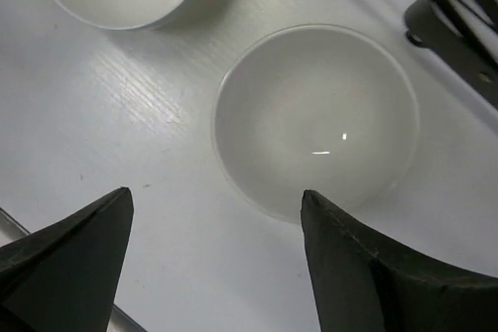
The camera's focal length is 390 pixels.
### Determine the physical width of the white bowl. I need it in cm. Format: JSON
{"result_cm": 11.4}

### Tell me the distance from the camera to the white bowl. I need it in cm. Format: JSON
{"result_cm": 29.6}

